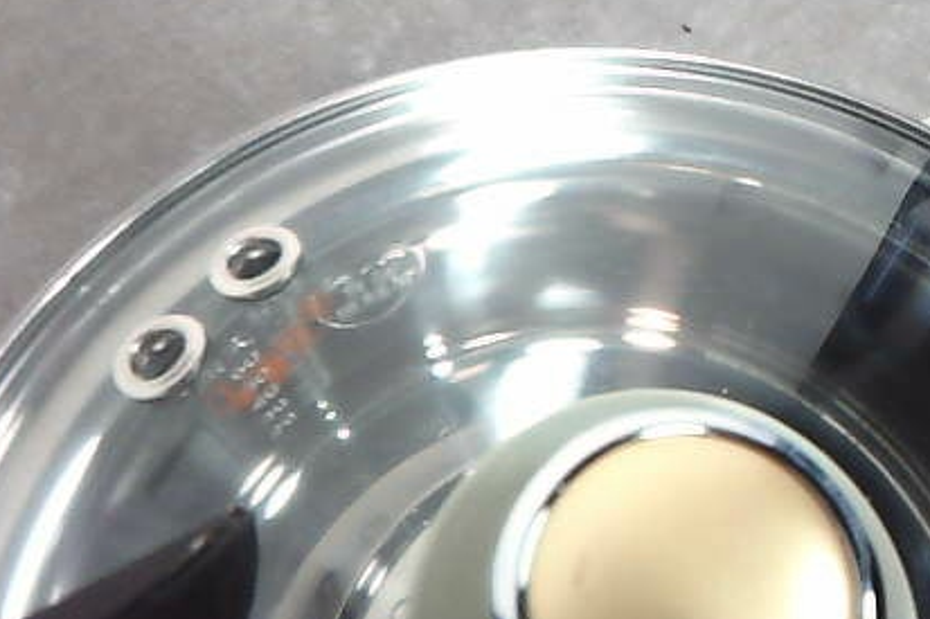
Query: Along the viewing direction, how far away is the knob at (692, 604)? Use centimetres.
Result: 12.0 cm
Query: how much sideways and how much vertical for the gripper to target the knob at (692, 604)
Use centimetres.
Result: right 1.1 cm, then down 0.0 cm
